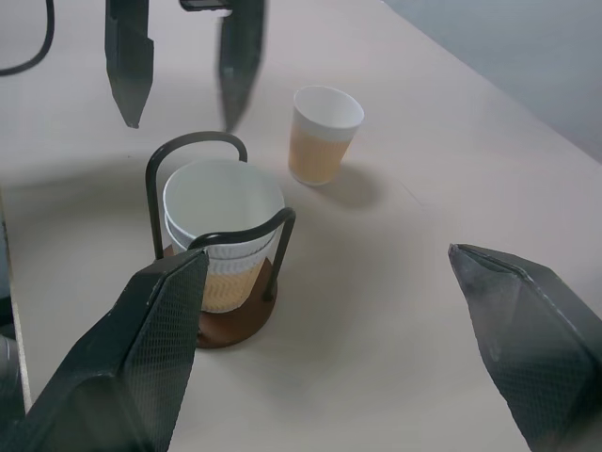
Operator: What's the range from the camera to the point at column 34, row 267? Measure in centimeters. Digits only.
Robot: 28.6
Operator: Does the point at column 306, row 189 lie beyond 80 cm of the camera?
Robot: no
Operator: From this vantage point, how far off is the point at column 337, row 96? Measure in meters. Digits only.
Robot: 0.391
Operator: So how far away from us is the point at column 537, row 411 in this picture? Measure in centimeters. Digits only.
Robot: 6.8
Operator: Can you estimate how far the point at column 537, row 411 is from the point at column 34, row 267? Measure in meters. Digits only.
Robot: 0.331
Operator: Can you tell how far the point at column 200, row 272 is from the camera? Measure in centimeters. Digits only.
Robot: 9.5
